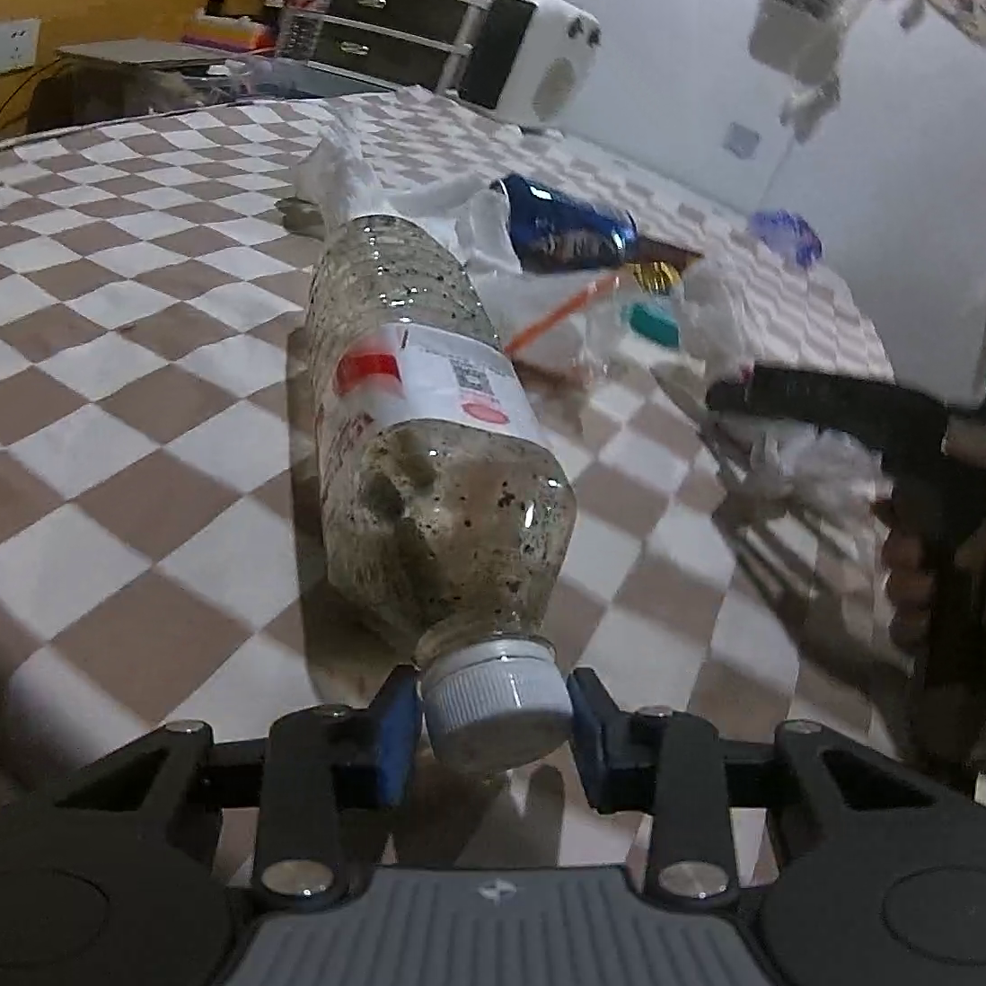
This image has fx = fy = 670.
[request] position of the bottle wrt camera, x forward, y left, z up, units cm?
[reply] 15.2, 1.7, 2.6
